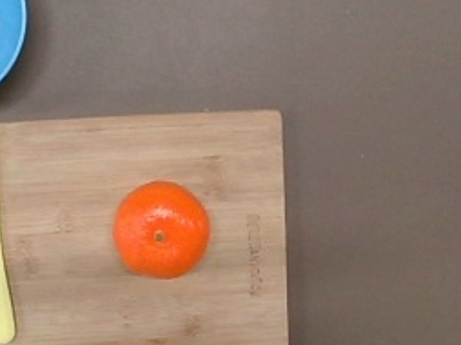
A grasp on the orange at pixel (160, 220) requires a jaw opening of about 3 inches.
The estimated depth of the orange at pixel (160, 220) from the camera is 20 inches.
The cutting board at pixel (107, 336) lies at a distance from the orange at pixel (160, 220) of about 5 inches.
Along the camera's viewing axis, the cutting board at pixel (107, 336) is 23 inches out.
